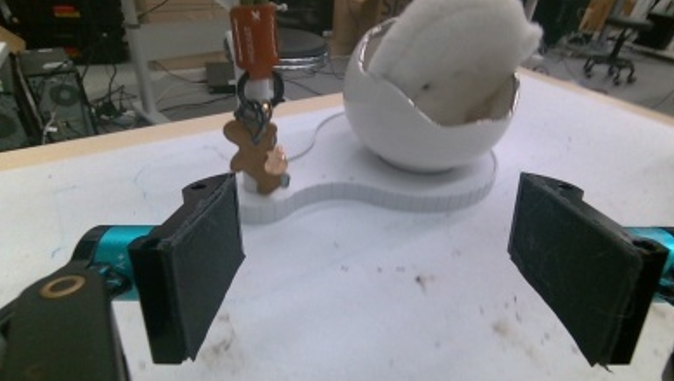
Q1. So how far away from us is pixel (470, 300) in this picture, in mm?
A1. 218 mm

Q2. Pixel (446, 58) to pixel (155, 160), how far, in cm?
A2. 24.4 cm

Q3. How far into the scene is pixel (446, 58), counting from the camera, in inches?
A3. 10.0 in

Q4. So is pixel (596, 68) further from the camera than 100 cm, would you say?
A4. yep

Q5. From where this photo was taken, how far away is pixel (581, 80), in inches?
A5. 113.4 in

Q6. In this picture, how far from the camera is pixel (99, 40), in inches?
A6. 83.4 in

